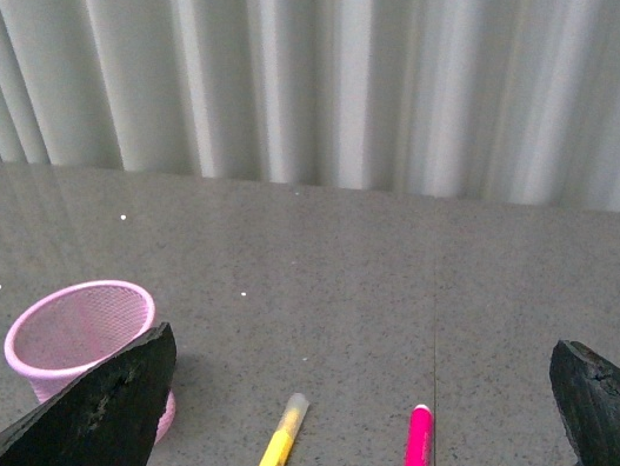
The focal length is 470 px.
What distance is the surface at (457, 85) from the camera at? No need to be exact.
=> approximately 61 cm
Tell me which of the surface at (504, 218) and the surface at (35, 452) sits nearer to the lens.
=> the surface at (35, 452)
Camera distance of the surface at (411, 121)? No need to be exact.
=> approximately 67 cm
